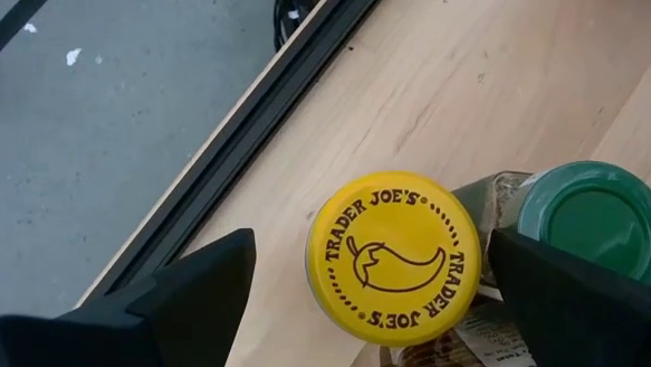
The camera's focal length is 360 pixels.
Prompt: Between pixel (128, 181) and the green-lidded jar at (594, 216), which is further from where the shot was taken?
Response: pixel (128, 181)

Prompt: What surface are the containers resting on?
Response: A light wooden surface

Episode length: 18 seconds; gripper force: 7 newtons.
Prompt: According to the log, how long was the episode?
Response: 18 seconds

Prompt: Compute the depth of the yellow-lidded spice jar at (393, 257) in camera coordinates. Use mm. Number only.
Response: 92

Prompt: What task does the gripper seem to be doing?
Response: Picking up or placing a jar

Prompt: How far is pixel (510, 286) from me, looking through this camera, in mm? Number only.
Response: 94

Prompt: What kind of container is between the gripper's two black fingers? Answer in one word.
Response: Jar

